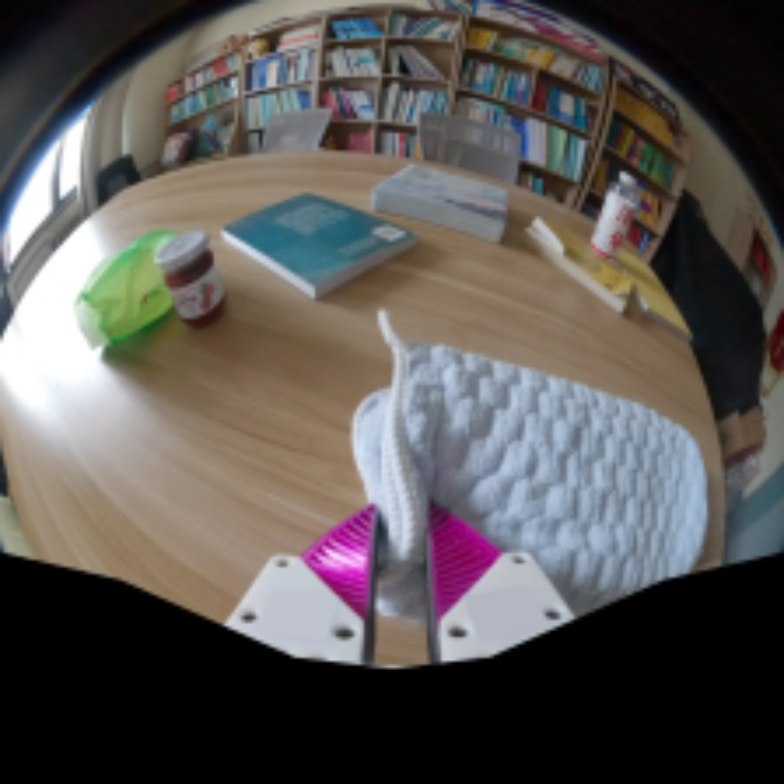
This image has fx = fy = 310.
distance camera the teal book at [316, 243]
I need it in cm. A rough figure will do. around 33 centimetres
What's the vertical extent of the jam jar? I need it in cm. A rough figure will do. around 9 centimetres
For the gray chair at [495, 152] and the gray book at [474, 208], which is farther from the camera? the gray chair
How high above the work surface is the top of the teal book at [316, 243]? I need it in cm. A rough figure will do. around 2 centimetres
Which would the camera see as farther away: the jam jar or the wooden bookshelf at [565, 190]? the wooden bookshelf
